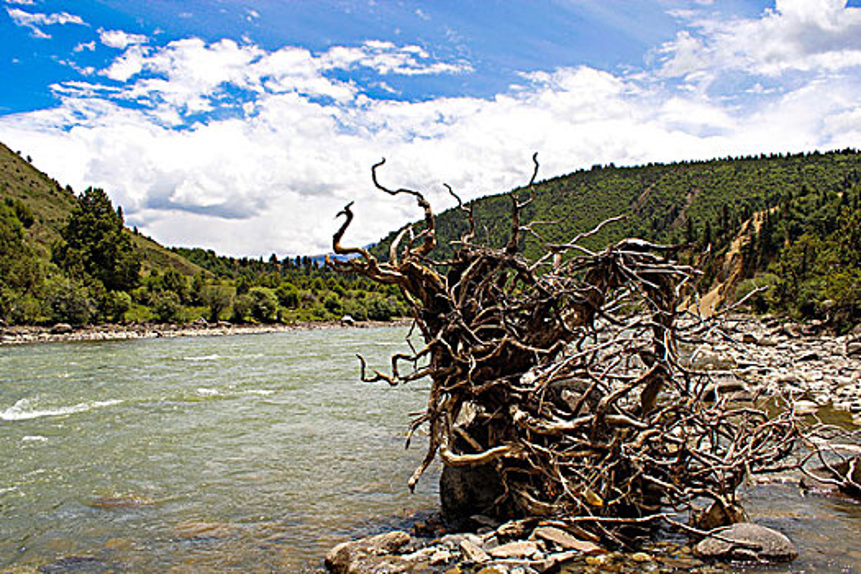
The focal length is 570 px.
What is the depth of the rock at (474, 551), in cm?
563.3
